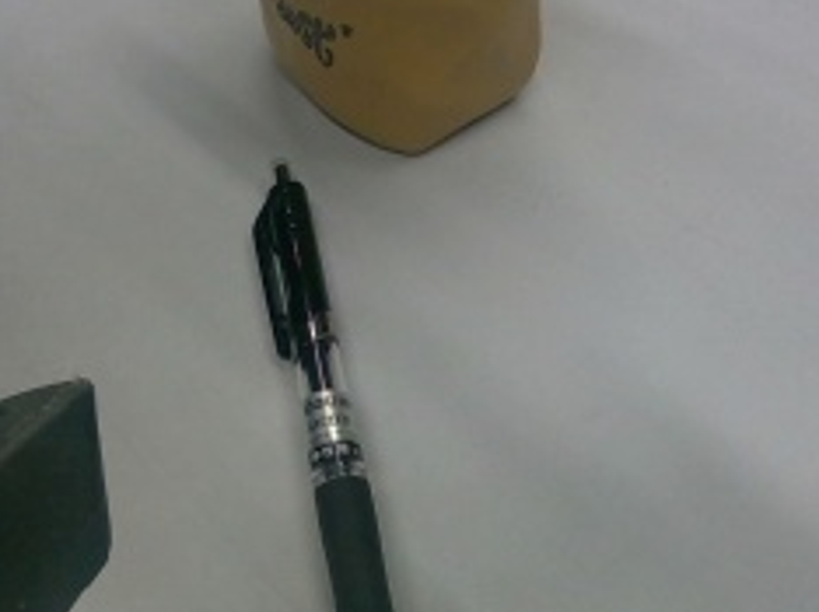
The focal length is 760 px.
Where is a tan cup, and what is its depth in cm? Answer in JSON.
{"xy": [400, 15], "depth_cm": 17.9}
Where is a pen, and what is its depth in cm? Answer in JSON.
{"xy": [295, 295], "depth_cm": 18.3}
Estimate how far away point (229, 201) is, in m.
0.209
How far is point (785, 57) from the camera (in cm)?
23.8
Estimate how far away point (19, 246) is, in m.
0.202
